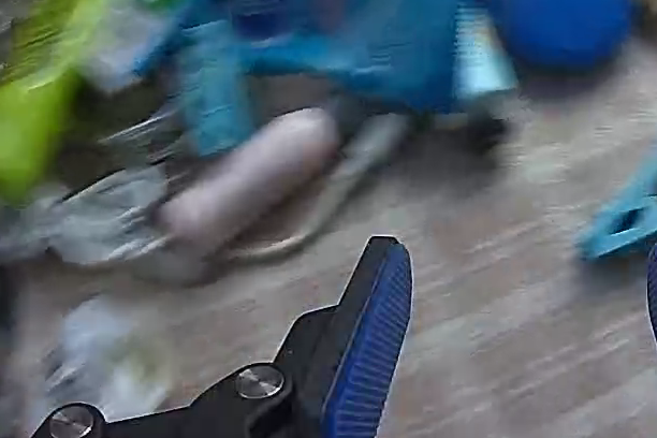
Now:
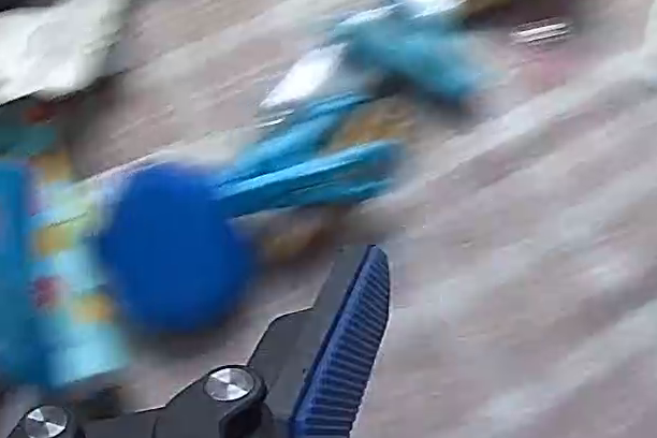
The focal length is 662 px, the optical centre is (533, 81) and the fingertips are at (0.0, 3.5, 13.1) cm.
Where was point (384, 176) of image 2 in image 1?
out of view
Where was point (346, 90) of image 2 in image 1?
out of view
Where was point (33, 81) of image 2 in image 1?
out of view
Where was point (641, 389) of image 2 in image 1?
out of view
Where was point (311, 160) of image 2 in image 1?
out of view
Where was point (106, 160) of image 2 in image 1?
out of view
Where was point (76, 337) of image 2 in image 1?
[474, 59]
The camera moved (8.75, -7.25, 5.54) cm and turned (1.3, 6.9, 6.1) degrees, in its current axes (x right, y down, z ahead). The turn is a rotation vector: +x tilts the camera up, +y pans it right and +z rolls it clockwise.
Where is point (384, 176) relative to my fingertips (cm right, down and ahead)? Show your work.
Match in image 1: out of view, so can't triangulate
Depth by eye ≈ 19.3 cm
Right of the camera = (x - centre x) * depth / focal length = (384 - 533) * 19.3 / 662 = -4.3 cm
Down from the camera = (y - centre y) * depth / focal length = (176 - 81) * 19.3 / 662 = 2.8 cm
From the fingertips = (right, down, depth) - fingertips = (-4.3, 2.8, 19.3) - (0.0, 3.5, 13.1) = (-4.3, -0.7, 6.2) cm
Between the fingers? no
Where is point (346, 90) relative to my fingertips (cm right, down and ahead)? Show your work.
Match in image 1: out of view, so can't triangulate
Depth by eye ≈ 21.0 cm
Right of the camera ≈ -6.1 cm
Down from the camera ≈ 0.3 cm
From the fingertips = (right, down, depth) - fingertips = (-6.1, 0.3, 21.0) - (0.0, 3.5, 13.1) = (-6.1, -3.2, 7.9) cm
Between the fingers? no
